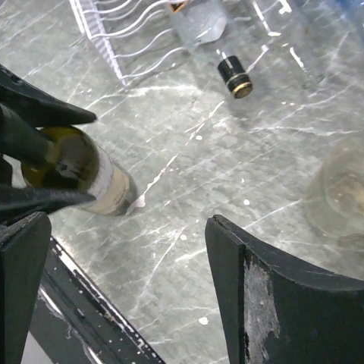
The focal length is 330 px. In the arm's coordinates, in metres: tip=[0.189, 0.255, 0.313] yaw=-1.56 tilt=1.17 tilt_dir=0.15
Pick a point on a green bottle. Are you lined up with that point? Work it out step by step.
Green bottle: at (74, 163)
Where the gripper would land, going straight down: (208, 255)
Offset right in the picture ≈ -0.090 m
Offset up in the picture ≈ 0.072 m
Picture right, in the arm's axes = (cos(yaw), sin(yaw)) = (cos(-1.56), sin(-1.56)) = (0.011, -1.000)
Picture up, in the arm's axes = (-sin(yaw), cos(yaw)) = (1.000, 0.011)
Move = offset right * picture right + offset up * picture up = -0.090 * (0.011, -1.000) + 0.072 * (1.000, 0.011) = (0.071, 0.091) m
Goal = tip + move = (0.189, 0.255) + (0.071, 0.091) = (0.260, 0.346) m
Distance to move = sqrt(0.071^2 + 0.091^2) = 0.115 m
Lined up (within 0.02 m)? 0.115 >= 0.02, so no
